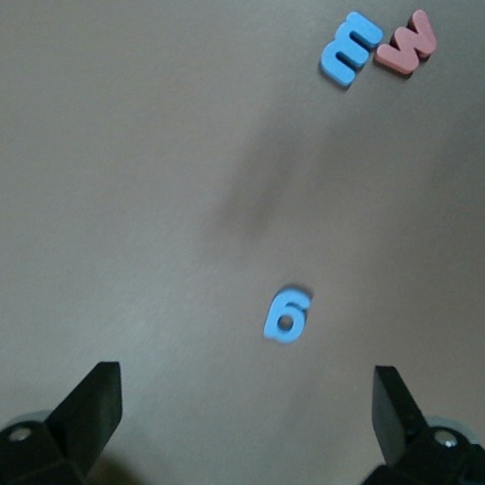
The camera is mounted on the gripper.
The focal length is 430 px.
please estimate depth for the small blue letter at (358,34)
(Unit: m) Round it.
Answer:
0.25 metres.
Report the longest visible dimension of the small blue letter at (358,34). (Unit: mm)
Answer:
Probably 39 millimetres.
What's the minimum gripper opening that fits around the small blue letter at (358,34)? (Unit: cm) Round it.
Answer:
About 2 centimetres across.
